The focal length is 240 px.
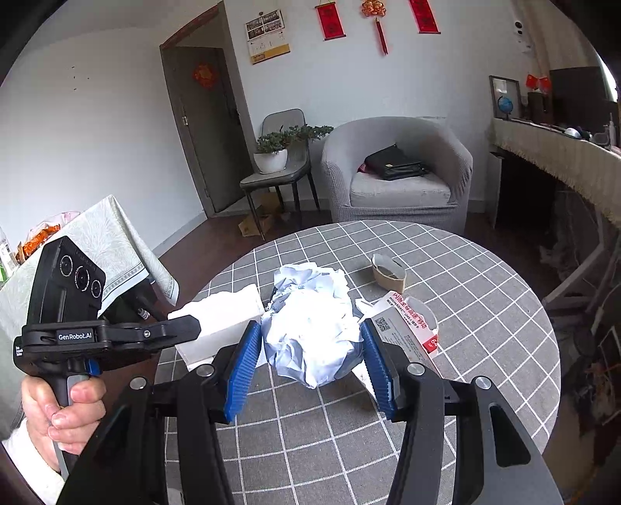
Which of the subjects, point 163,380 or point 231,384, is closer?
point 231,384

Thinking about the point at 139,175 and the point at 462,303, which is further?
the point at 139,175

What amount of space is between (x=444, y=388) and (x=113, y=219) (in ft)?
2.629

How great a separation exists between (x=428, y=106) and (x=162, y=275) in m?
1.681

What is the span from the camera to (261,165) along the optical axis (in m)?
1.435

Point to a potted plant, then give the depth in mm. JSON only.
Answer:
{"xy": [276, 155], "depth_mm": 1381}

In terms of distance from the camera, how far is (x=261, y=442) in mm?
155

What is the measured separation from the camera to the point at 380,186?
104.2 cm

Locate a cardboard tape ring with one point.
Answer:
[388, 272]

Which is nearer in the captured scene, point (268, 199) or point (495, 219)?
point (495, 219)

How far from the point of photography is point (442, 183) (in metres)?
0.974

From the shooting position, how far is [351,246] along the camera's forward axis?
0.376 m

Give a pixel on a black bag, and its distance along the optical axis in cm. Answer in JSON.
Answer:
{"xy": [396, 171], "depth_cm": 108.7}

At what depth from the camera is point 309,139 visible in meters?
1.497

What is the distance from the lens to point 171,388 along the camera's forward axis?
0.219 feet

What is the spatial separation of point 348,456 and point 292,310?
133mm

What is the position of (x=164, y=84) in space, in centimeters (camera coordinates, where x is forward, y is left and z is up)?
(152.8, 143.8, 174.7)

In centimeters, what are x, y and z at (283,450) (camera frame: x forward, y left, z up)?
(14.6, 2.1, -15.1)

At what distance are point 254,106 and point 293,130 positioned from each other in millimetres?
515

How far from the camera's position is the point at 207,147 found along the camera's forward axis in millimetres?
2199
